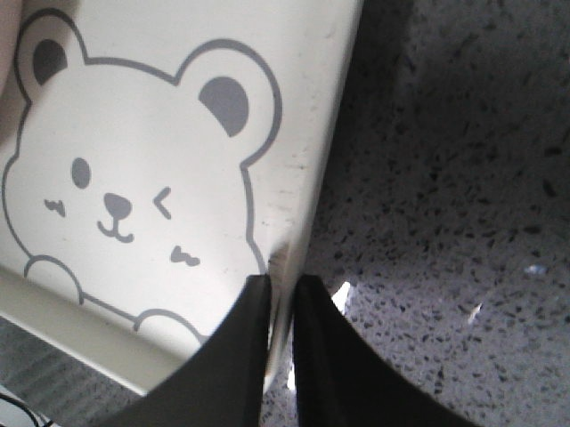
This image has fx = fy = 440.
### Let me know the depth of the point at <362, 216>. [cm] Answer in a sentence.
In this image, the depth of the point at <362, 216> is roughly 12.6 cm.

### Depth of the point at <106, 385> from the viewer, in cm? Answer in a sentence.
The camera sees the point at <106, 385> at a depth of 20.1 cm.

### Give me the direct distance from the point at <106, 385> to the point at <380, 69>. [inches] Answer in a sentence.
The estimated distance from the point at <380, 69> to the point at <106, 385> is 7.1 in.

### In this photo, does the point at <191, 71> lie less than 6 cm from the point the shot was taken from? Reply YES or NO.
NO

